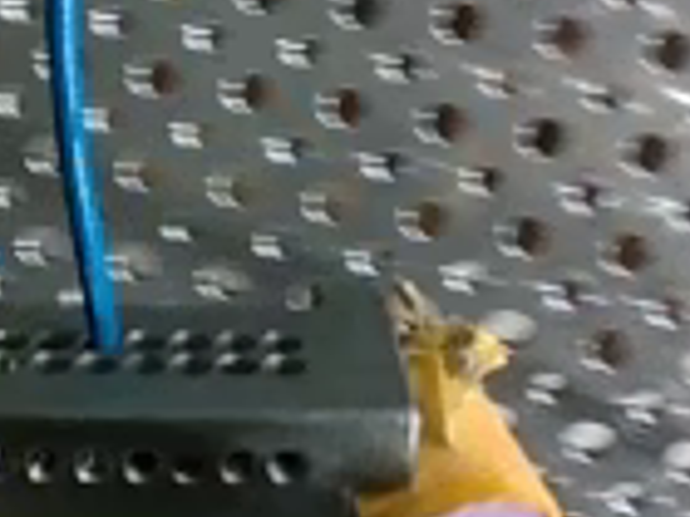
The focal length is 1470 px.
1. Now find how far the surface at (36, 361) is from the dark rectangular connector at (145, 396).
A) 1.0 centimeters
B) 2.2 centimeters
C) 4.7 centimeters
A)
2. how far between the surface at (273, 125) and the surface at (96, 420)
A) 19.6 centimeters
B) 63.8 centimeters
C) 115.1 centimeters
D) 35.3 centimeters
A)
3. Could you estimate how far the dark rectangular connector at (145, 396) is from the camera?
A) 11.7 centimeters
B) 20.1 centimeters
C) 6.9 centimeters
A)
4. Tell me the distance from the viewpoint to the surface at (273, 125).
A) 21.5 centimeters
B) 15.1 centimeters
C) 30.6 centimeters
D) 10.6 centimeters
C)
